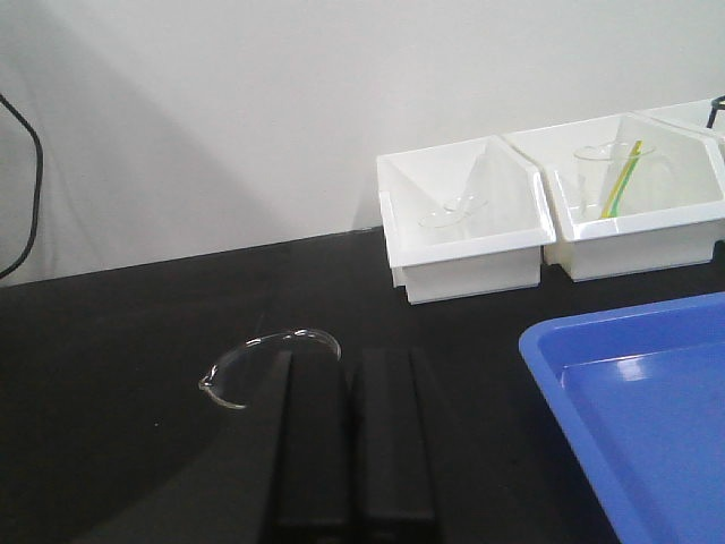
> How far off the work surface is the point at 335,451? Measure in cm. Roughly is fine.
21 centimeters
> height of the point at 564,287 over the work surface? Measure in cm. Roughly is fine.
0 centimeters
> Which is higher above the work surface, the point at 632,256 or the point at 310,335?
the point at 632,256
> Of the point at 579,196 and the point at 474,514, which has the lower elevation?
the point at 579,196
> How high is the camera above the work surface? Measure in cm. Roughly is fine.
26 centimeters
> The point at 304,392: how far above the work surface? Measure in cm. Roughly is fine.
21 centimeters
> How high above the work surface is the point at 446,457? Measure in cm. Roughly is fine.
20 centimeters
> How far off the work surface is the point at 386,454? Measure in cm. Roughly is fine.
21 centimeters
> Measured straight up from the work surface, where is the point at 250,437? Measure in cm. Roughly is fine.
21 centimeters
